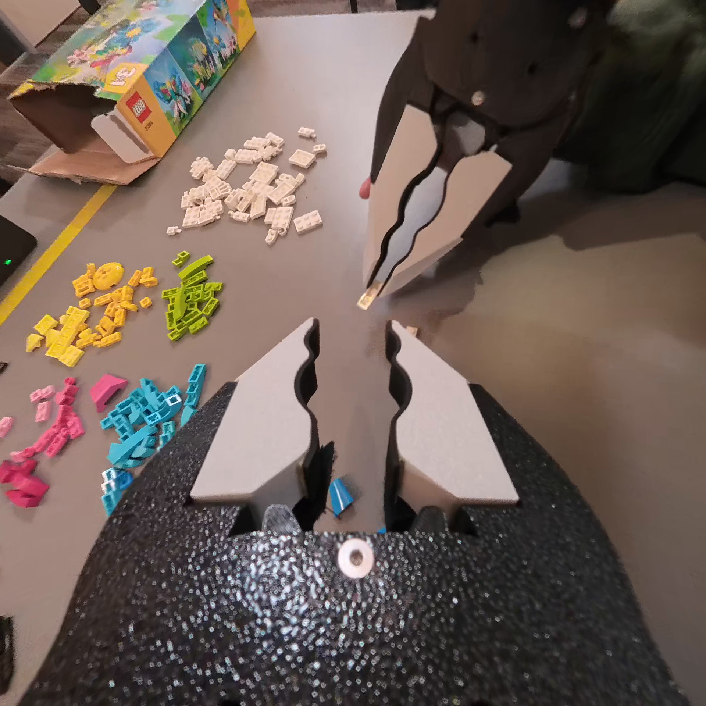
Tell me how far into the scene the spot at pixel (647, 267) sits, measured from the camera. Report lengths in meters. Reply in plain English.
Looking through the camera, the spot at pixel (647, 267) is about 0.200 meters away.
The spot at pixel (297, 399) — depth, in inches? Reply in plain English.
From the viewpoint of this photo, the spot at pixel (297, 399) is 3.5 inches away.
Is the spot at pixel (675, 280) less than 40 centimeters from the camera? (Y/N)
Y
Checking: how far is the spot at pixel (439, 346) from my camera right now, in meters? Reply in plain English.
In this image, the depth of the spot at pixel (439, 346) is roughly 0.207 meters.
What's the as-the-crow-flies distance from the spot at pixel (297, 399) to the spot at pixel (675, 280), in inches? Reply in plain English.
The spot at pixel (297, 399) and the spot at pixel (675, 280) are 10.1 inches apart.
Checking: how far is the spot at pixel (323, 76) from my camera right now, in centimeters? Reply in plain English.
Measured from the camera, the spot at pixel (323, 76) is 35.4 centimeters away.
